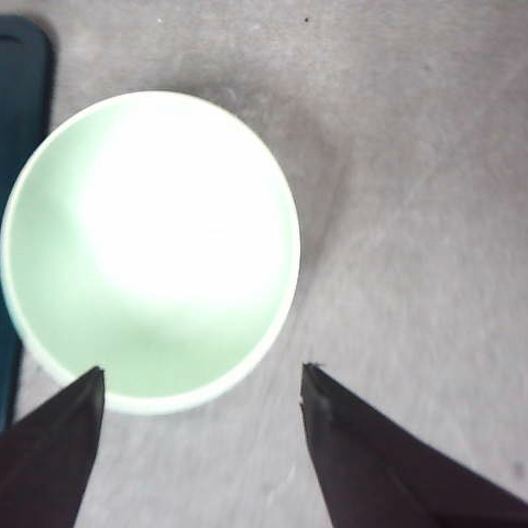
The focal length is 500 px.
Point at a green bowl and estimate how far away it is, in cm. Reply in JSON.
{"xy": [151, 226], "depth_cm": 27.6}
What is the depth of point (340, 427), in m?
0.10
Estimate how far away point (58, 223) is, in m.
0.26
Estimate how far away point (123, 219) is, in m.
0.28
